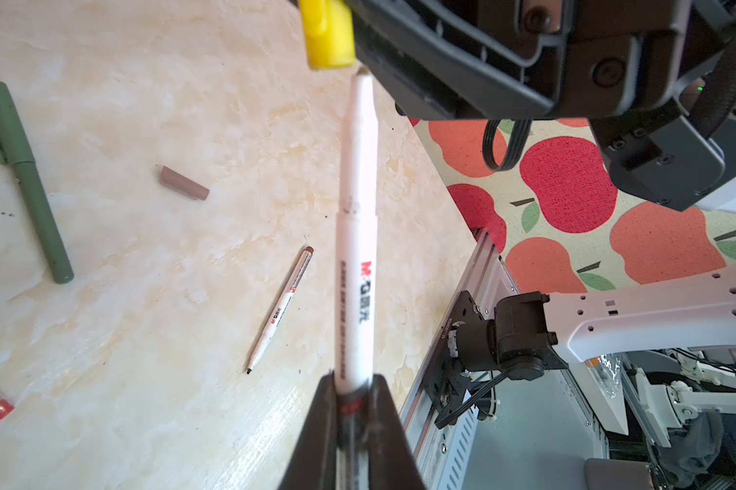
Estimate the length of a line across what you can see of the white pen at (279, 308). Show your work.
True size ≈ 13.2 cm
Edges: (247, 373), (311, 247)
Apparent size = √((311 − 247)² + (373 − 247)²) = 141 px
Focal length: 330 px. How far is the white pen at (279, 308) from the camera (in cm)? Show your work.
Depth = focal length × true size / apparent size = 330 × 13.2 / 141 = 30.9 cm
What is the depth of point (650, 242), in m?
0.589
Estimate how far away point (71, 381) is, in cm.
20.5
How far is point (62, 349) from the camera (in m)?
0.207
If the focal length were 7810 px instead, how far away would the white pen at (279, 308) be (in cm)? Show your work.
Depth = focal length × true size / apparent size = 7810 × 13.2 / 141 = 731.1 cm
